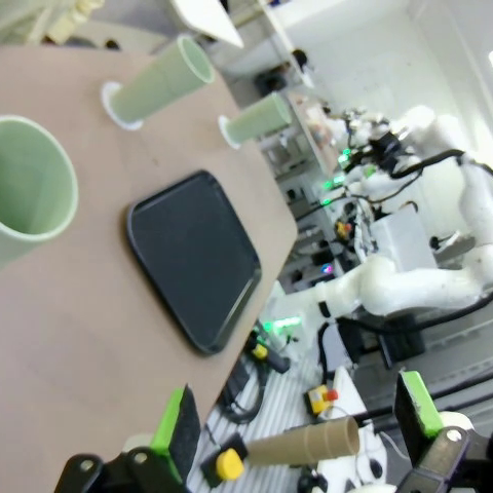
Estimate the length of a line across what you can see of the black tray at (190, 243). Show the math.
Actual span ≈ 25.9 cm
Edges: (162, 191), (235, 325)
Span in pixels = sqrt((235 - 162)^2 + (325 - 191)^2) = 153 px
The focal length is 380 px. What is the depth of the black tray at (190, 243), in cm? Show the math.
Depth = focal length * actual span / span in pixels = 380 * 25.9 / 153 = 64.3 cm
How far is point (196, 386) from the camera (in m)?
0.510
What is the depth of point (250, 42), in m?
3.619
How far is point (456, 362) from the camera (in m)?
3.296
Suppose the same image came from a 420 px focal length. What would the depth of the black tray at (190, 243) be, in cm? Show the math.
Depth = focal length * actual span / span in pixels = 420 * 25.9 / 153 = 71.1 cm
